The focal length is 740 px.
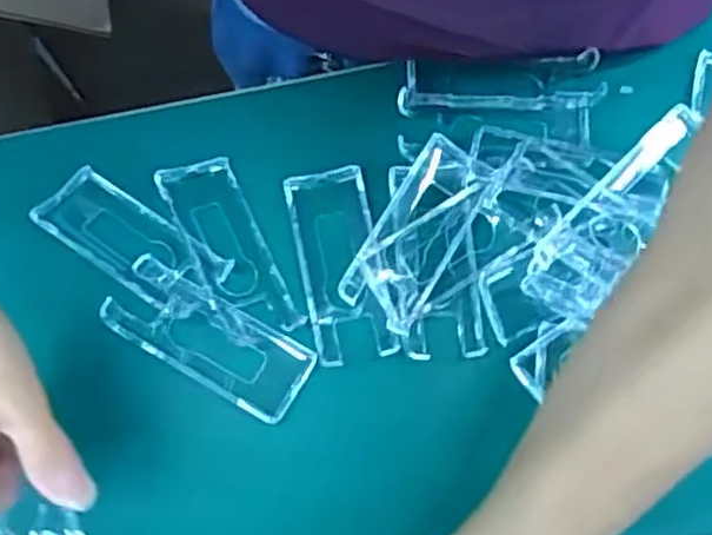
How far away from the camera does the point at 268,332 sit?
39.9 centimetres

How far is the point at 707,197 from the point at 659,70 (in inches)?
9.00

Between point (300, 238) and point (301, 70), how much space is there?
139 mm

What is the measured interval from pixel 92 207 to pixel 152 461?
14.7 centimetres

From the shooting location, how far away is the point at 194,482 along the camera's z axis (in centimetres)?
41.8

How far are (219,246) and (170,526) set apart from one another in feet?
0.51

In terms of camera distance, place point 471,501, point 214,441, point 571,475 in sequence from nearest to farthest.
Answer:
1. point 571,475
2. point 471,501
3. point 214,441

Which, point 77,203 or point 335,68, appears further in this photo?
point 335,68

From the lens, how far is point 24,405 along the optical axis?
0.959 ft

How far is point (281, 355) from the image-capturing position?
15.58 inches

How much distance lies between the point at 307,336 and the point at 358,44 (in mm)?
180

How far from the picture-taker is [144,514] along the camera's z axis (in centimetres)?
41.1

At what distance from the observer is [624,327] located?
26.8cm

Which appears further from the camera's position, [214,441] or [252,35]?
[252,35]

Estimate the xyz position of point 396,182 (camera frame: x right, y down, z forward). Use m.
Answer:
(0.023, -0.048, 0.417)

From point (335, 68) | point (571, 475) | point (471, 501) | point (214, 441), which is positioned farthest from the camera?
point (335, 68)

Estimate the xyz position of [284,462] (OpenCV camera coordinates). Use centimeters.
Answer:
(-4.1, 11.0, 42.0)

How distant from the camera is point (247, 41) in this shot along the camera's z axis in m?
0.51

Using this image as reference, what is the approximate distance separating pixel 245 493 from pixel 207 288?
0.12 meters

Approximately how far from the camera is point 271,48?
0.49 meters

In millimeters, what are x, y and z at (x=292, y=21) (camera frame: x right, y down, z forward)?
(-39, -149, 452)

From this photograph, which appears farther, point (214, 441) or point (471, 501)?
point (214, 441)

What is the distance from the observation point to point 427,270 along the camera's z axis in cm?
40.2
